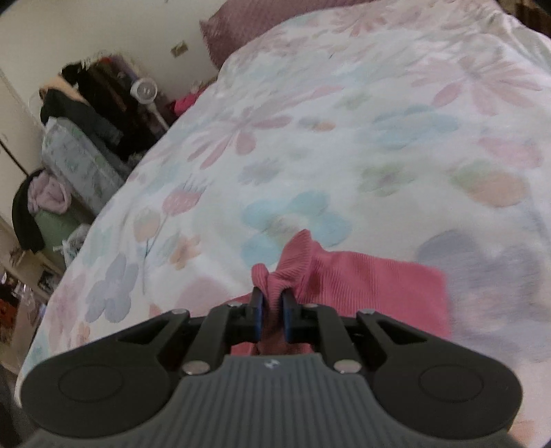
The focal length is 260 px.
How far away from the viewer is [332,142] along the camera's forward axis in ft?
1.422

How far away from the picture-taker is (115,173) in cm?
166.1

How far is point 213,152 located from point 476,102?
24.37 inches

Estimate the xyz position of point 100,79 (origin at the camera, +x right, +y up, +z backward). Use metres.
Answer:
(-1.477, 1.299, -1.531)

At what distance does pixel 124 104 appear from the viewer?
1734 mm

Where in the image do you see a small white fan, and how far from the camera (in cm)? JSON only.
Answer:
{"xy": [144, 90], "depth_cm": 180.0}

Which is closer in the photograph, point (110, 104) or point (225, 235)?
point (225, 235)

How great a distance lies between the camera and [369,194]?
0.322 m

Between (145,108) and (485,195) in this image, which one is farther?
(145,108)

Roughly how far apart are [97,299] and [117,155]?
5.565 ft

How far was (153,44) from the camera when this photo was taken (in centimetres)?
175.4

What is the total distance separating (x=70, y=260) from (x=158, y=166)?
1.168 meters

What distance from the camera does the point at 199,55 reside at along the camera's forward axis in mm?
1848

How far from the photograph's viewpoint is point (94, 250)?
629 mm

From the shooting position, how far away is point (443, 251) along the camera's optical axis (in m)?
0.227

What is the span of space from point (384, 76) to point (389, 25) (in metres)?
0.673

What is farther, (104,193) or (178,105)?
(178,105)

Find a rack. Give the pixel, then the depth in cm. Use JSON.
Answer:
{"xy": [92, 100], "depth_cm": 155.8}

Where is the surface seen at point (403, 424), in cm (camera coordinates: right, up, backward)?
(2.8, -4.1, -3.8)
